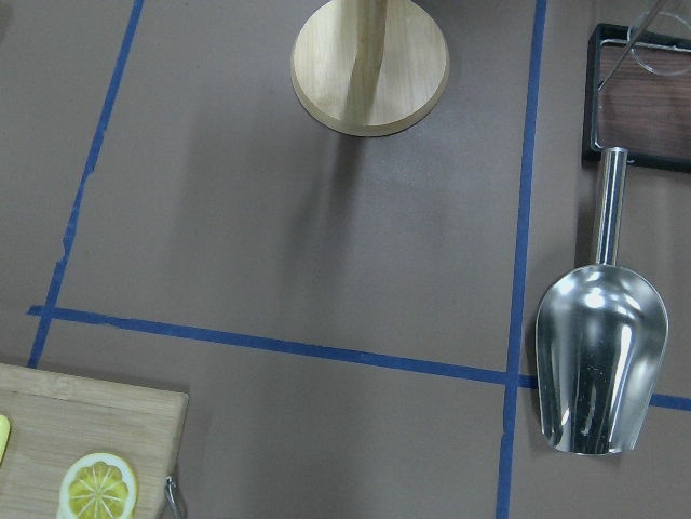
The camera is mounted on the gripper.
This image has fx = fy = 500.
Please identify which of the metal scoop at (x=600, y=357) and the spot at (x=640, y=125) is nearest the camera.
The metal scoop at (x=600, y=357)

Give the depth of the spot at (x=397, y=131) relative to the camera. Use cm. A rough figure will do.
46 centimetres

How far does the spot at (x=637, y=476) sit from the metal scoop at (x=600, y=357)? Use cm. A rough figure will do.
10 centimetres

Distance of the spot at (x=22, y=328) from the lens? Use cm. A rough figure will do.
43 centimetres

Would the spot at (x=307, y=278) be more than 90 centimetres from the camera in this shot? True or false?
False

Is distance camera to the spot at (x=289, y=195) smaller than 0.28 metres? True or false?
False

